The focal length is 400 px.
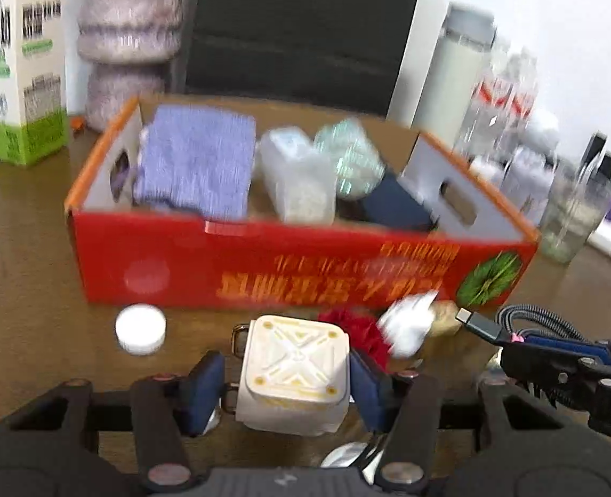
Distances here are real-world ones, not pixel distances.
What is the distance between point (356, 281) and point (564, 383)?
14.1cm

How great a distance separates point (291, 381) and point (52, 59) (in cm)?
40.1

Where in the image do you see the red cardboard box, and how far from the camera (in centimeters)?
(292, 271), 23.6 centimeters

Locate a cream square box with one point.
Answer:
(295, 375)

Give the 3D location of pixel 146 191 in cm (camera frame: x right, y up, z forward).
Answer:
(-11.1, 4.0, 26.2)

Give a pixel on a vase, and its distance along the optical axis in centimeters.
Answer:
(129, 36), 36.5 centimeters

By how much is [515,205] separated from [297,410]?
47.6cm

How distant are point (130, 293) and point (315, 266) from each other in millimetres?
113

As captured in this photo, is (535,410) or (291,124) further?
(291,124)

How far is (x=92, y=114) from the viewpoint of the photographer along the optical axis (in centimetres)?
42.9

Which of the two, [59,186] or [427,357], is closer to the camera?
[427,357]

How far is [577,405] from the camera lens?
0.150 m

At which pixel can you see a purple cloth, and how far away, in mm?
(196, 164), 308 mm

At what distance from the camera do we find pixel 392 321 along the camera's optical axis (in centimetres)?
25.0

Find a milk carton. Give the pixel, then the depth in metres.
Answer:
(23, 73), 0.290 metres

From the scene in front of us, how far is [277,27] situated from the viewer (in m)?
0.406

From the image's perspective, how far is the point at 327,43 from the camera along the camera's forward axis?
0.424 meters

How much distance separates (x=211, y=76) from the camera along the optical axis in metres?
0.424

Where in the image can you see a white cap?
[140,328]

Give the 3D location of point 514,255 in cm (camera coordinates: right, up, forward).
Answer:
(15.8, -0.4, 27.1)

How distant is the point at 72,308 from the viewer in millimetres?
221

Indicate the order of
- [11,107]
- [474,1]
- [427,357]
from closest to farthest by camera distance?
[427,357]
[11,107]
[474,1]

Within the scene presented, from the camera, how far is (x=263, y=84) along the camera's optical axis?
44.3 cm
